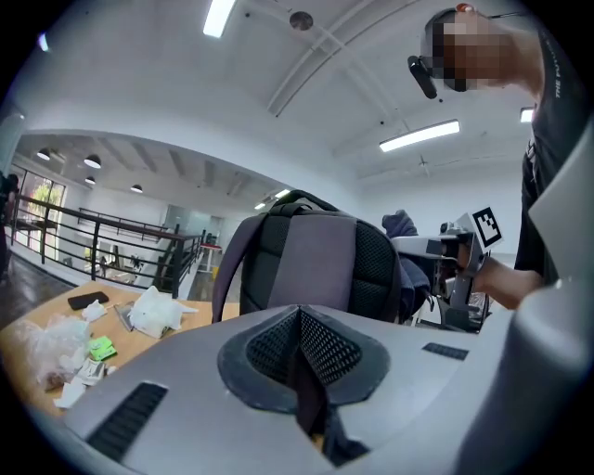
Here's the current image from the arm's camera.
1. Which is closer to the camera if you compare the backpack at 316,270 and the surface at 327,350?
The surface at 327,350.
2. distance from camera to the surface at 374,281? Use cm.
13.5 centimeters.
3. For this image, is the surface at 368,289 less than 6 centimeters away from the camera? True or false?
False.
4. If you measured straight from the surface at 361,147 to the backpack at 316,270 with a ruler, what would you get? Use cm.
312.9 centimeters.
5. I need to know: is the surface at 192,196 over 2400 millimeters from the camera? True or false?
True.
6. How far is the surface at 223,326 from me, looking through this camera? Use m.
0.071 meters.
